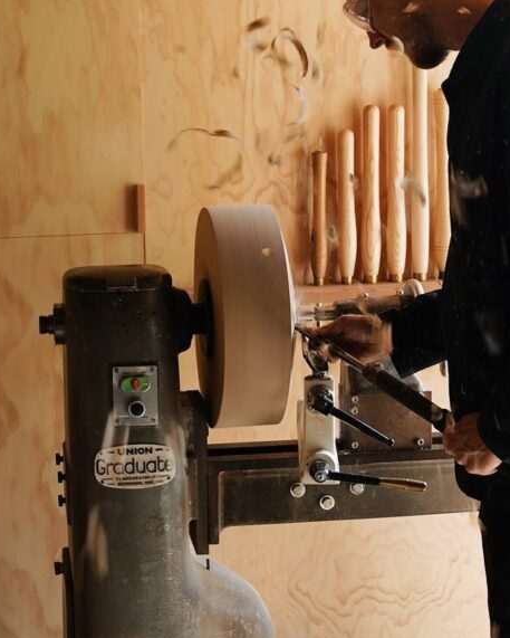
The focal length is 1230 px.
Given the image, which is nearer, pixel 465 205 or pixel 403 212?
pixel 465 205

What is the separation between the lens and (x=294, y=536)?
2.79 m

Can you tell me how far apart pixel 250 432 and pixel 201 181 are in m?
0.57

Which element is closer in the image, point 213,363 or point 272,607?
point 213,363

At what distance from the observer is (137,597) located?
209cm

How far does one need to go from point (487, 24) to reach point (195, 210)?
3.49 ft

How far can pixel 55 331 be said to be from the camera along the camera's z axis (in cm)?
210

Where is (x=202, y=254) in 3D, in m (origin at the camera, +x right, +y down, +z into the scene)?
(-0.09, -0.11, 2.15)

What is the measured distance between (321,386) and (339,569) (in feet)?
3.25

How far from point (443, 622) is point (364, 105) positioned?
47.4 inches

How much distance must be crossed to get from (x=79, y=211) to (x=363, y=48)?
2.34 feet

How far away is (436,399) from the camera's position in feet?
9.19

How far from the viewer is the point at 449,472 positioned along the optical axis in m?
2.14

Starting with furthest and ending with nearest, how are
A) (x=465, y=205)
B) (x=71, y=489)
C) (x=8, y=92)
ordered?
(x=8, y=92), (x=71, y=489), (x=465, y=205)

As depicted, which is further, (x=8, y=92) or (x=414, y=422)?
(x=8, y=92)

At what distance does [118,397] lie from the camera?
2.04m

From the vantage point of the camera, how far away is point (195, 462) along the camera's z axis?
2102 mm

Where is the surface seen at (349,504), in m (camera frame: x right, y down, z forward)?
(0.16, 0.32, 2.11)

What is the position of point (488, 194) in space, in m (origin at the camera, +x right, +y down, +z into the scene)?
(0.33, -0.17, 1.74)

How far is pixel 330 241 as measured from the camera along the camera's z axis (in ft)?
8.89

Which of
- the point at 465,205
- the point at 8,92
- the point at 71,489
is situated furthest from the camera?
the point at 8,92

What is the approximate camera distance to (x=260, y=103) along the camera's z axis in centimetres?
272

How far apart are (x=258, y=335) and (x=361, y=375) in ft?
0.74
